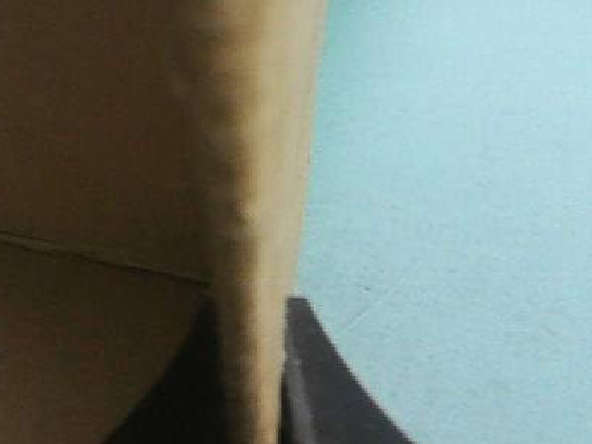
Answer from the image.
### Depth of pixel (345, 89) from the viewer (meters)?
0.336 m

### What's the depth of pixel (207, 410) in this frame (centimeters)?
8.6 cm

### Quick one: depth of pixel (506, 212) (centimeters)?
31.2 cm

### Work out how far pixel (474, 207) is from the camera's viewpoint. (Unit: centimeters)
31.1 cm

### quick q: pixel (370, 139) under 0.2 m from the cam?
No

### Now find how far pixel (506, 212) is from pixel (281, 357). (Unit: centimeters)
23.1 cm

